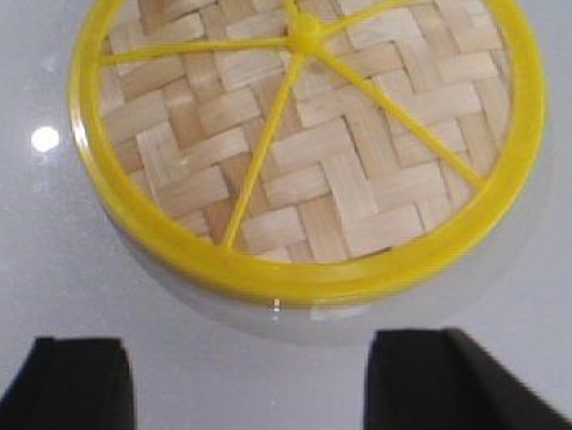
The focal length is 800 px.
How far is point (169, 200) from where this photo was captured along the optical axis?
13.48 inches

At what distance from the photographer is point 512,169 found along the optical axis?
14.03 inches

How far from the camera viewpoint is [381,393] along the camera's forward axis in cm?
10.9

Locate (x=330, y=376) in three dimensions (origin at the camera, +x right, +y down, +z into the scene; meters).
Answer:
(0.018, 0.066, 0.336)

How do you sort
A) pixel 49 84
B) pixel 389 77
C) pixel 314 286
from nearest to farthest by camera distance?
1. pixel 314 286
2. pixel 389 77
3. pixel 49 84

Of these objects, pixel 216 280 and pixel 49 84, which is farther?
pixel 49 84

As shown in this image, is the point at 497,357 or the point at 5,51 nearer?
the point at 497,357

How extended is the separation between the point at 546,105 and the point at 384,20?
9.1 centimetres

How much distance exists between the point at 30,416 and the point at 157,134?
0.264 m

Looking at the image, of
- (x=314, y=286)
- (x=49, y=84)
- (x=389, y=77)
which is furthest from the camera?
(x=49, y=84)

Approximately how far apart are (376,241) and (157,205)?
0.308 ft

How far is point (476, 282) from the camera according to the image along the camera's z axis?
1.166ft

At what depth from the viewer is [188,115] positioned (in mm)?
350

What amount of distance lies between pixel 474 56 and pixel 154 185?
0.157 metres

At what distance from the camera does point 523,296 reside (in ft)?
1.159

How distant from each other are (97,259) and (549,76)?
0.234m

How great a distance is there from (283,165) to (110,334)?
10.2cm

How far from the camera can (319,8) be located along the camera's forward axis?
0.365 m

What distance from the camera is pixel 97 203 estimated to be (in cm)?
36.4

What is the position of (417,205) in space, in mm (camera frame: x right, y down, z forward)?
(55, -4, 343)

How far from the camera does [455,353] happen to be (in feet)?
0.365

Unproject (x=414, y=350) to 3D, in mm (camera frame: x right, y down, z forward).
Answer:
(17, 19, 113)

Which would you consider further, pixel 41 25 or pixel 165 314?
pixel 41 25
